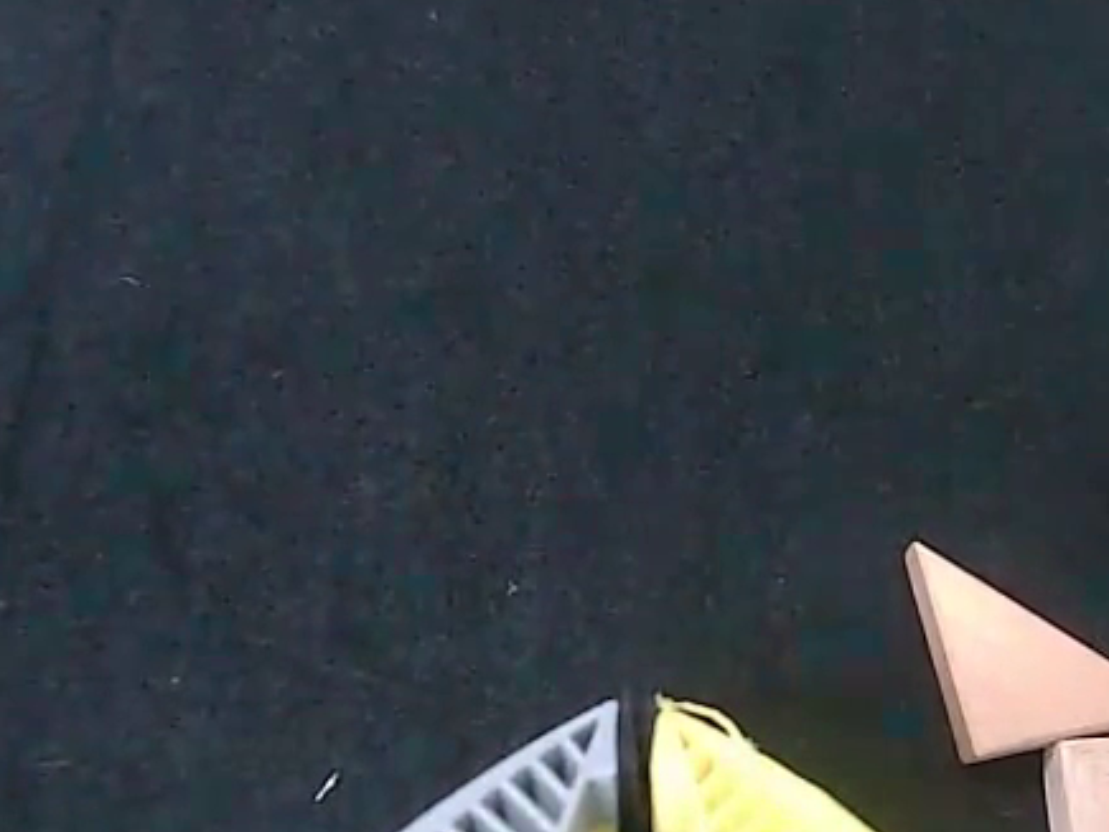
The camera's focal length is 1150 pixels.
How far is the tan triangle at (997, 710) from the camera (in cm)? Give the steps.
True size ~ 2.4 cm
Endpoints: (966, 761), (1050, 624)
Apparent size = sqrt((1050 - 966)**2 + (761 - 624)**2) = 161 px
Distance from the camera = focal length * true size / apparent size = 1150 * 2.4 / 161 = 17.1 cm
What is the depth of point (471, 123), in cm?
21.1
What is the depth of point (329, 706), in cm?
17.3
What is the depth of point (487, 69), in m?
0.215
